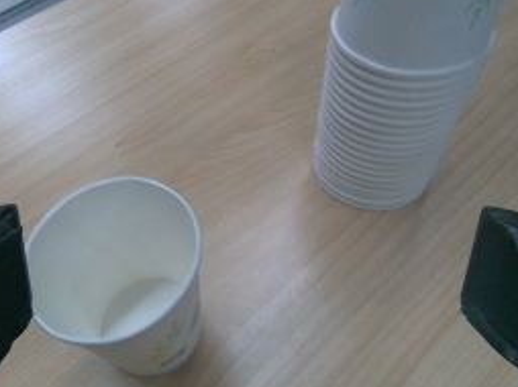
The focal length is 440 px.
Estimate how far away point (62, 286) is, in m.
0.20
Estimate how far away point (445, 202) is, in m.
0.27
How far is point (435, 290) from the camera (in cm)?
23.5
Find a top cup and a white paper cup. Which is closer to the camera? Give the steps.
Top cup: pixel (417, 25), depth ≈ 17.4 cm
White paper cup: pixel (115, 241), depth ≈ 21.9 cm
Comparison: 17.4 < 21.9
Closer to the camera: top cup
